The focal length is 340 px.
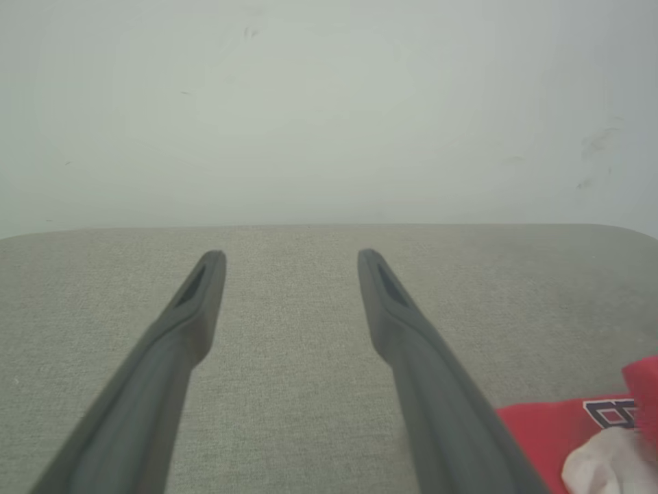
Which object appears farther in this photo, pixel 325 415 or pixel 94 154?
pixel 94 154

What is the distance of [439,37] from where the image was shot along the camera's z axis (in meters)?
0.560

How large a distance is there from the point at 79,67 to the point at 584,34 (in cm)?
86.6

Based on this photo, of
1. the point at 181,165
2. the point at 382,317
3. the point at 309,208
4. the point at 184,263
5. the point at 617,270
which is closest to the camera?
the point at 382,317

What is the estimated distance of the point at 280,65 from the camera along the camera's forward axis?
528 mm

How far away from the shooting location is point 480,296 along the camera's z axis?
38.2cm

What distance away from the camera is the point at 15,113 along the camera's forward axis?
47.7cm

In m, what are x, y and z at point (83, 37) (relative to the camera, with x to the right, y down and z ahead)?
(-0.362, -0.310, 0.448)

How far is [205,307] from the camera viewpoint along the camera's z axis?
78 millimetres

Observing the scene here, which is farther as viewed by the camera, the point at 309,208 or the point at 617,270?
the point at 309,208

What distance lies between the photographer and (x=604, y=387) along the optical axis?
11.58 inches

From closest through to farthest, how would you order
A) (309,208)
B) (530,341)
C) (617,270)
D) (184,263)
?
1. (530,341)
2. (184,263)
3. (617,270)
4. (309,208)

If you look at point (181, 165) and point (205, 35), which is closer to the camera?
point (205, 35)

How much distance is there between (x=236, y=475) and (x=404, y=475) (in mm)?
106

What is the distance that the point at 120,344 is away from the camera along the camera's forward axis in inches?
10.78

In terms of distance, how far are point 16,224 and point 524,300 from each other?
82.2 centimetres

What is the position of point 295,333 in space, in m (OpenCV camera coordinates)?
(-0.031, 0.077, 0.306)

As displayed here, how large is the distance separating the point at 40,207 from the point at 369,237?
1.931 ft

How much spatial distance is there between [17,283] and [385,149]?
1.919 feet

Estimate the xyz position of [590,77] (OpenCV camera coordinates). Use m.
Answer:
(0.507, -0.328, 0.659)

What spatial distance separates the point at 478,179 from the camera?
28.41 inches

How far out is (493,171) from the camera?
28.30 inches

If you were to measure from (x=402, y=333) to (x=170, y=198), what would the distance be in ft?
2.035
